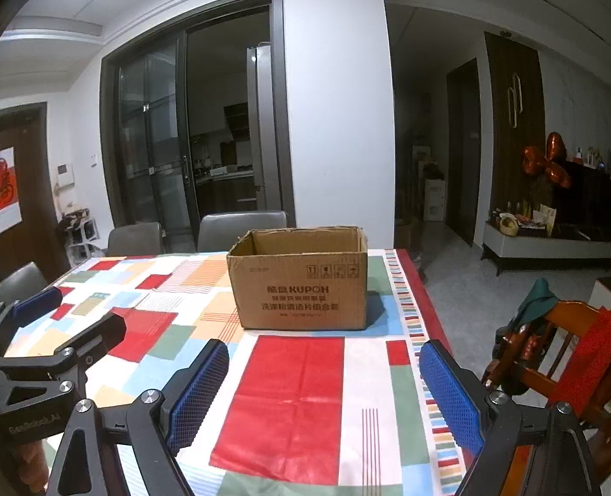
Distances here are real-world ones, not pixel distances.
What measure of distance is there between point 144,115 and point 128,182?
1.873 ft

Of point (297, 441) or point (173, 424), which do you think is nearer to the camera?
point (173, 424)

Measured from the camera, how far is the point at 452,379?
8.0 centimetres

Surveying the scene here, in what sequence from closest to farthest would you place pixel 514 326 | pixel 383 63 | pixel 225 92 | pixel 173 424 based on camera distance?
pixel 173 424 → pixel 514 326 → pixel 383 63 → pixel 225 92

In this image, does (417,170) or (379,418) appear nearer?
(379,418)

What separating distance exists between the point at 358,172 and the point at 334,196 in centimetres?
20.0

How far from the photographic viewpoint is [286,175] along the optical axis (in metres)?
1.538

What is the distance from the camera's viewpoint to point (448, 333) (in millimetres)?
1382

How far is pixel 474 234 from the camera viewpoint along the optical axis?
97.41 inches

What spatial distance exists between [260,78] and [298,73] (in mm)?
368

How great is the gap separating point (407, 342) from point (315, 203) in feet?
4.083

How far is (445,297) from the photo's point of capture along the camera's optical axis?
5.701 feet

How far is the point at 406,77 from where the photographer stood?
3.065 meters

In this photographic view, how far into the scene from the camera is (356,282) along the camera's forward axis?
1.379ft

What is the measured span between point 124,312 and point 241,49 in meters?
3.421

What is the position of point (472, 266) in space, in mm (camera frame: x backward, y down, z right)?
(-2118, 154, 1546)

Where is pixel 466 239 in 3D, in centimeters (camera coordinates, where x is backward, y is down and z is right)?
(-269.1, -12.9, 186.4)

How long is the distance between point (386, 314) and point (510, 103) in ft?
8.129

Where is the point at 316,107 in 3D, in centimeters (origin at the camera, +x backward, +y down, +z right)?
(-135.8, -79.6, 5.0)

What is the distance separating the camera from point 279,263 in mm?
424

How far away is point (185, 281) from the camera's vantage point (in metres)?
0.708

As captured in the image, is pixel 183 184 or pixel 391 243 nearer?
pixel 391 243

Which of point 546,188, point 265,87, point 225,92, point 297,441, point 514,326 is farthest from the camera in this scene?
point 225,92
